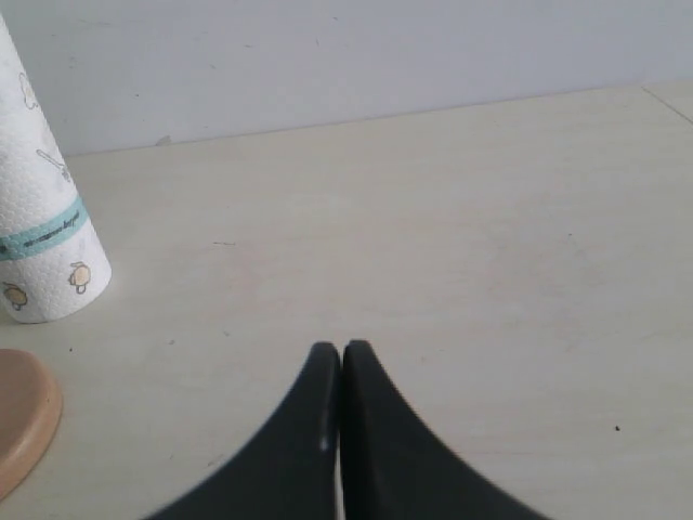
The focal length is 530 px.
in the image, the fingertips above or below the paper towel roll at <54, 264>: below
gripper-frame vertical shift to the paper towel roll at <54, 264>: down: 9 cm
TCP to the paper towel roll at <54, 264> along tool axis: 27 cm
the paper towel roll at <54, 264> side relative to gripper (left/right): left
